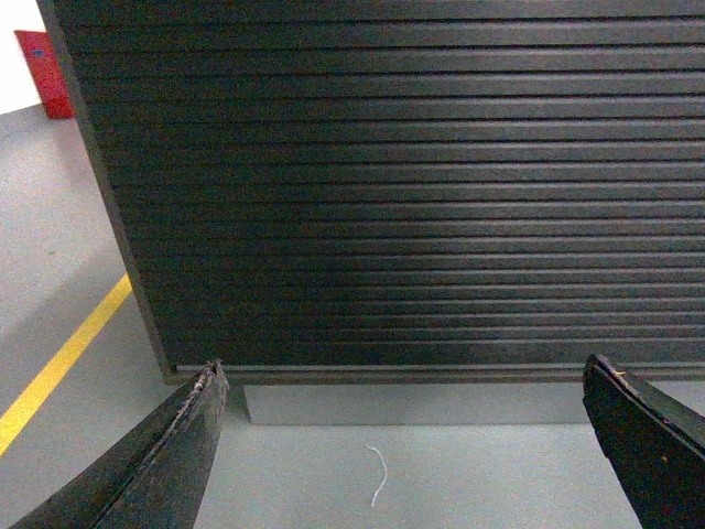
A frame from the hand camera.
I'd like to know which is nearer the camera: the point at (160,445) or the point at (175,295).
Answer:
The point at (160,445).
i need the depth for the point at (467,312)
Answer:
577 millimetres.
Is the point at (205,281) farther from the camera than the point at (413,103), or is it the other way around?
Answer:
The point at (205,281).
Of the two, the point at (342,63) and the point at (313,265), which one is farther back?
Answer:
The point at (313,265).
If I drew a straight line from the point at (160,445) to the point at (313,265), how long would it be?
Answer:
471 millimetres.
